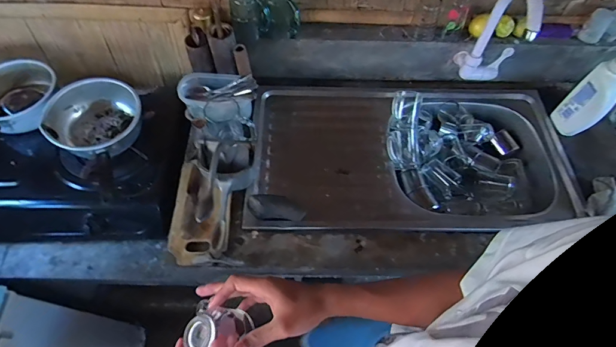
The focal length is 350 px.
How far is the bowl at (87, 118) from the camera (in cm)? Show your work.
Endpoints: (40, 122), (141, 122)
Physical size ≈ 23.0 cm
Size in pixels = 141 - 40 = 101 px
Depth = focal length · physical size / size in pixels = 350 · 23.0 / 101 = 79.7 cm
